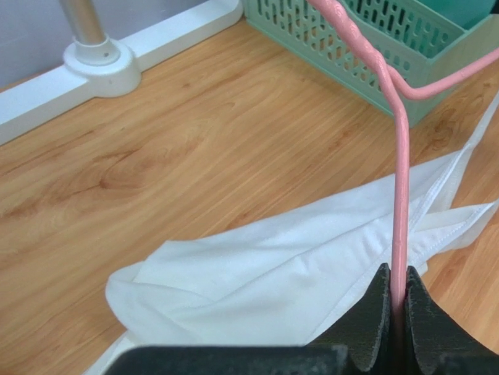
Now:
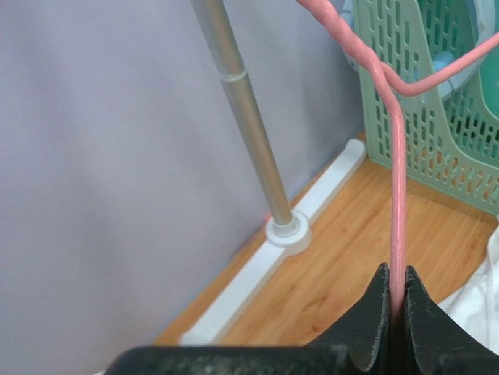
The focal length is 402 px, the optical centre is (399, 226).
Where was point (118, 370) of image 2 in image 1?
on the gripper
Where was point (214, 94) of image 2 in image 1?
out of view
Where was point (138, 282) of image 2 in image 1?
out of view
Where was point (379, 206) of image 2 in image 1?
[242, 70]
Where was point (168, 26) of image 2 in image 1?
out of view
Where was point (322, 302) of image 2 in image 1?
[126, 156]
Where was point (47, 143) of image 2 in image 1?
out of view
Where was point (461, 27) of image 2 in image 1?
out of view
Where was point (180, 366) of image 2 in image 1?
on the gripper
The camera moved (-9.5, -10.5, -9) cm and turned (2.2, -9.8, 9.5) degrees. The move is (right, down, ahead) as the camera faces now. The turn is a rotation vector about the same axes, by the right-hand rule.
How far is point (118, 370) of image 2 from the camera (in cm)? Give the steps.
Same point in image 1: it moves with the camera, so can't triangulate
Depth ≈ 3.3 cm
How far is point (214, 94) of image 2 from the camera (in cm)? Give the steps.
Same point in image 1: out of view, so can't triangulate
Depth ≈ 41.4 cm
